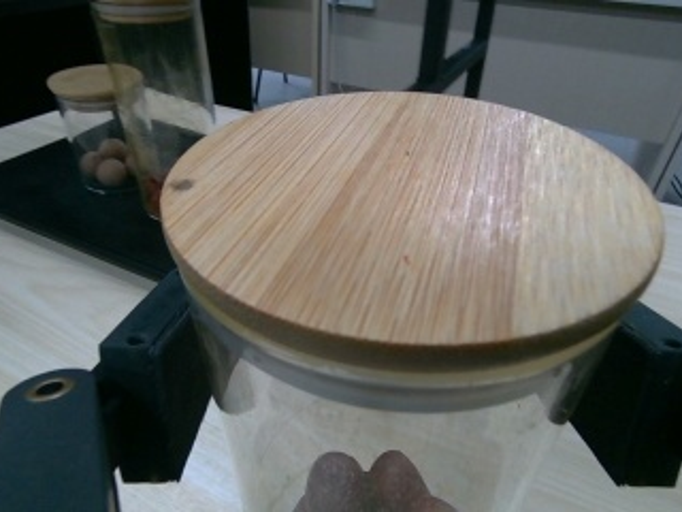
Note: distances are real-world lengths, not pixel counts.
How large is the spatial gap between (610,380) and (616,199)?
0.103 ft

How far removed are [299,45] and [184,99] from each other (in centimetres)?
167.0

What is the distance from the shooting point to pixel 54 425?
5.6 centimetres

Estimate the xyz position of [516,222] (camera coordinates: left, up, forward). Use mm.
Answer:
(-23, 4, 61)

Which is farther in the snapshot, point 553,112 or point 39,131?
point 553,112

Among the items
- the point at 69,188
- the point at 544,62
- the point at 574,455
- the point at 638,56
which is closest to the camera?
the point at 574,455

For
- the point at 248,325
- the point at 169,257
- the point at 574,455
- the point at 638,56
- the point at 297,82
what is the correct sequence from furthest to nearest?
the point at 297,82 → the point at 638,56 → the point at 169,257 → the point at 574,455 → the point at 248,325

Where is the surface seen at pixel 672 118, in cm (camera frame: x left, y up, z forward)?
(-96.3, 40.0, 135.1)

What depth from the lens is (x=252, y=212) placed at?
62mm

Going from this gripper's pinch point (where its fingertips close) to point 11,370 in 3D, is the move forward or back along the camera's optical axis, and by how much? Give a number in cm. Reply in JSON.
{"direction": "forward", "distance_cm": 13.5}

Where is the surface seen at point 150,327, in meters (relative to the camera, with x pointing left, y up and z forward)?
(0.030, -0.011, 0.072)

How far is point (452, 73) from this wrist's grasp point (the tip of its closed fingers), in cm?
19.0

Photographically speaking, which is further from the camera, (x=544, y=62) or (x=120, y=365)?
(x=544, y=62)

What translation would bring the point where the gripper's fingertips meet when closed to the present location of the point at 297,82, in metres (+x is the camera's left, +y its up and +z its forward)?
(0.278, 1.084, 2.753)

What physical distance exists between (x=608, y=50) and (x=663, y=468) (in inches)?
62.49

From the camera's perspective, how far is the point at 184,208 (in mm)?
64

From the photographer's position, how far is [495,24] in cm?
144.9

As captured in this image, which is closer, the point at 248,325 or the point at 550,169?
the point at 248,325

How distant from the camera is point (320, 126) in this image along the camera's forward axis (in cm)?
8.5

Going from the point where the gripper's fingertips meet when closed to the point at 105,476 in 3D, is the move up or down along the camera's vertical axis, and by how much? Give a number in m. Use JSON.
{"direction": "down", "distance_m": 0.017}

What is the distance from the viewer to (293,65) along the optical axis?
187.1cm

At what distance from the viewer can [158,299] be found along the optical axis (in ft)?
0.263

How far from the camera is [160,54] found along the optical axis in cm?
28.7

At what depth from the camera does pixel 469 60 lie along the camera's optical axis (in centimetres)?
29.1

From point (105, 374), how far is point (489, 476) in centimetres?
5.7

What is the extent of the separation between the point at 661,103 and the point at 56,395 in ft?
5.483

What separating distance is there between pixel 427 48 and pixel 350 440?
0.209 m
